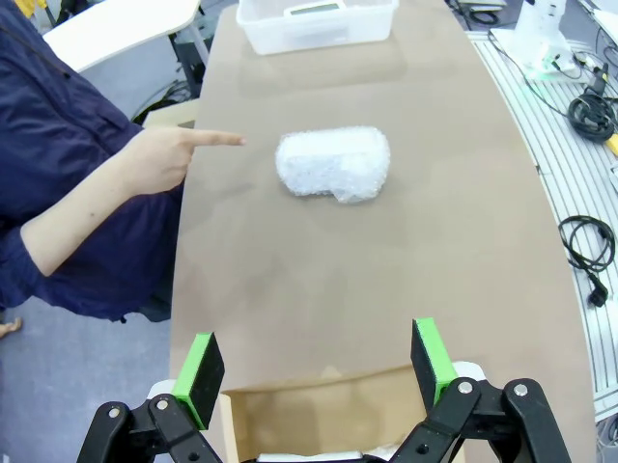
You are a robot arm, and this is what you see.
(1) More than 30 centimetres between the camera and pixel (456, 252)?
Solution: Yes
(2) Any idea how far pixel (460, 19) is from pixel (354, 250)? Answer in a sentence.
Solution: The vector from pixel (460, 19) to pixel (354, 250) has a length of 245 centimetres.
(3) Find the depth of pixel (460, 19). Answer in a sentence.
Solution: Measured from the camera, pixel (460, 19) is 204 centimetres away.
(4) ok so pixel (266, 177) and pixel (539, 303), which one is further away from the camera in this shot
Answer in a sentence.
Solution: Between pixel (266, 177) and pixel (539, 303), the object deeper in the scene is pixel (266, 177).
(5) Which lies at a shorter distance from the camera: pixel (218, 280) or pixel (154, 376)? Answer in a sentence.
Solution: Between pixel (218, 280) and pixel (154, 376), the lens is nearest to pixel (218, 280).
